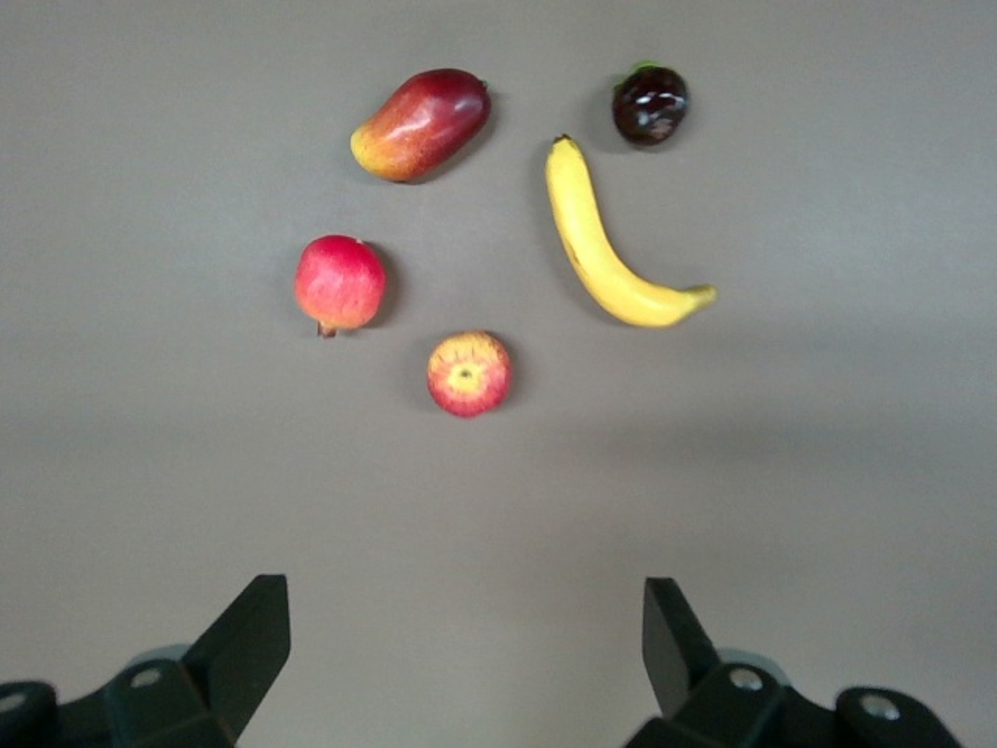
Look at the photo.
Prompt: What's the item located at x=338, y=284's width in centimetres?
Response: 8 cm.

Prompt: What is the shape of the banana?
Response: Long and curved

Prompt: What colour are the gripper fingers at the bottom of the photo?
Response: The gripper fingers are black.

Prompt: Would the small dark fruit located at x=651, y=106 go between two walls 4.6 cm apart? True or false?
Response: False.

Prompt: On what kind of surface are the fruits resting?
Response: The fruits are resting on a plain, smooth grey surface.

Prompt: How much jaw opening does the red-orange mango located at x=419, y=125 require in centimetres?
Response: 7 cm.

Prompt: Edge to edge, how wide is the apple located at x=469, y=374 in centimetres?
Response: 7 cm.

